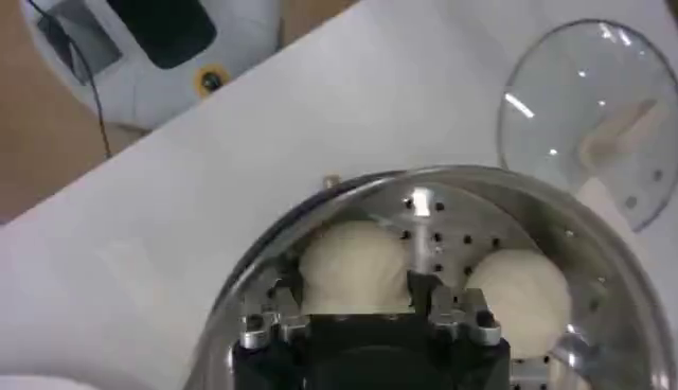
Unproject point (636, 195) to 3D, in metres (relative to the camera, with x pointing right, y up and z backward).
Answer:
(0.395, 0.009, -0.468)

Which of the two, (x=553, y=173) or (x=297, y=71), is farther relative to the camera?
(x=553, y=173)

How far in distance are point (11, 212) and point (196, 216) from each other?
87.0 cm

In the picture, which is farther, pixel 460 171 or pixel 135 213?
pixel 135 213

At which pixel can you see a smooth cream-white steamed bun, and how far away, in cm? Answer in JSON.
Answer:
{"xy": [353, 267], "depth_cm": 20.0}

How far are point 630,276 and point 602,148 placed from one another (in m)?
0.29

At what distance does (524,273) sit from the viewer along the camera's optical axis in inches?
9.04

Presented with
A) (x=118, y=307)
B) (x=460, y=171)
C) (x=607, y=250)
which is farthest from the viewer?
(x=118, y=307)

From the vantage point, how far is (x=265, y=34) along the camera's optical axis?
35.04 inches

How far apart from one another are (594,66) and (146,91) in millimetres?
915

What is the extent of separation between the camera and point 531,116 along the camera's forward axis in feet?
1.45

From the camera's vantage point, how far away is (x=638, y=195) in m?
0.47

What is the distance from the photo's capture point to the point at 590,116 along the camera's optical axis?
18.04 inches

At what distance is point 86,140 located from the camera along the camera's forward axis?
2.975ft

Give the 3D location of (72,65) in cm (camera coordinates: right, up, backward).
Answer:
(-65.5, 33.0, -83.9)

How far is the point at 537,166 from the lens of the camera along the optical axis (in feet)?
1.45

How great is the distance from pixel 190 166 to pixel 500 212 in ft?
0.98

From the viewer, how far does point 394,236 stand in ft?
0.73
